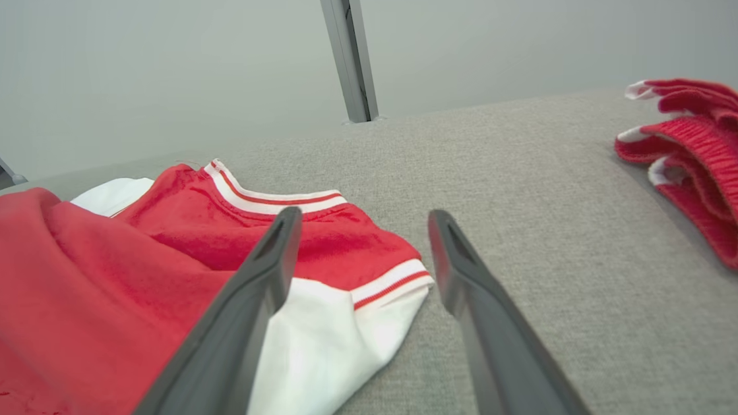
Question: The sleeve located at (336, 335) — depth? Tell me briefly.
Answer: From the viewpoint of this photo, the sleeve located at (336, 335) is 5.5 inches away.

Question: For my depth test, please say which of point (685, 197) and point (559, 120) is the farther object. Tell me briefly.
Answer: Of point (685, 197) and point (559, 120), the one with the larger depth is point (559, 120).

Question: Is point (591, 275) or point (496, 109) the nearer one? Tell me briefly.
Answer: Between point (496, 109) and point (591, 275), the nearer to the camera turns out to be point (591, 275).

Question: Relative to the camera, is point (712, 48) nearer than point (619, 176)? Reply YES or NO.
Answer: NO

